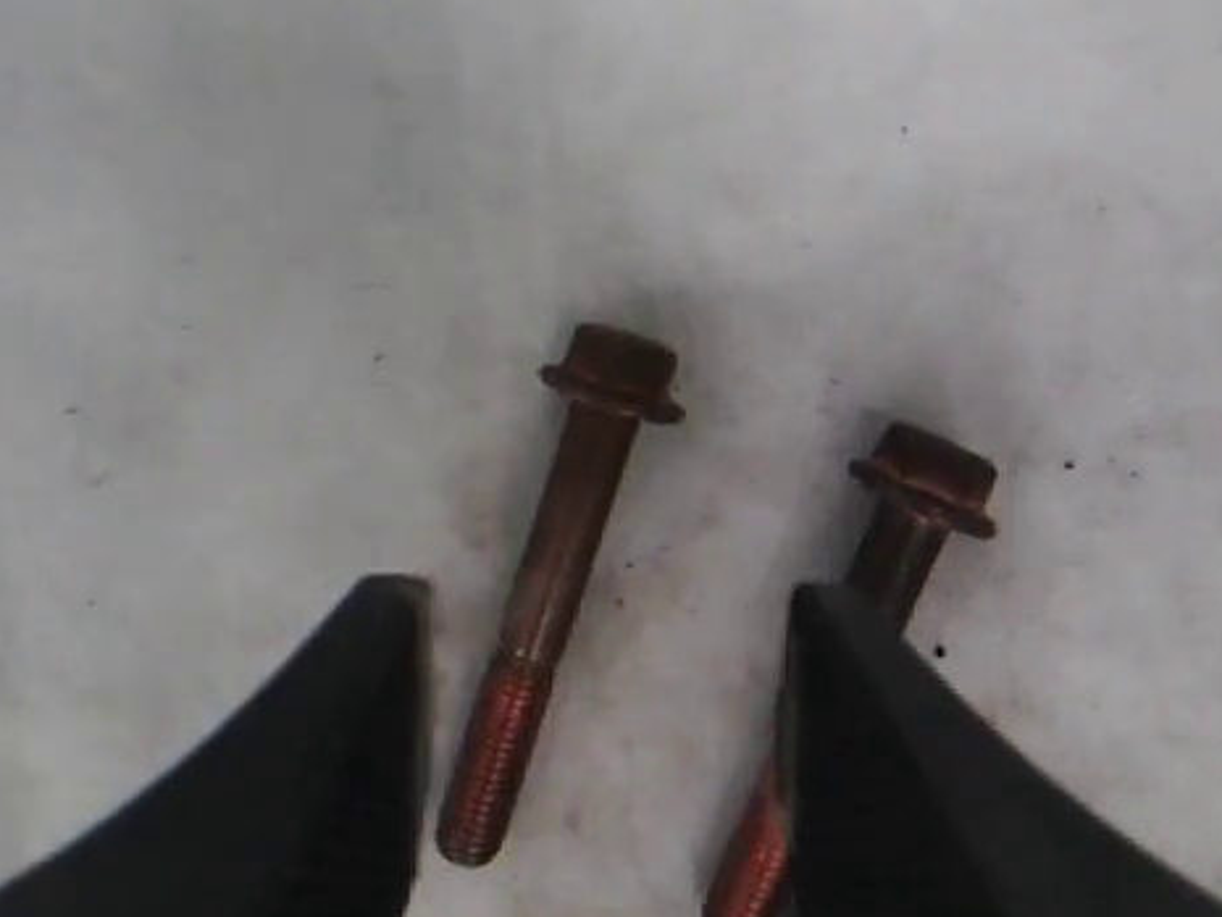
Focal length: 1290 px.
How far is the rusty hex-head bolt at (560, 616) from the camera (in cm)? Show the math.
Real size ≈ 6.4 cm
Opposite edges: (522, 784), (625, 333)
Size in the image = sqrt((625 - 522)^2 + (784 - 333)^2) = 463 px
Distance = focal length * real size / size in the image = 1290 * 6.4 / 463 = 17.8 cm
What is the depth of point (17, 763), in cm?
18.1
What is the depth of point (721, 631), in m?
0.184
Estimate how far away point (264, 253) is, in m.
0.183
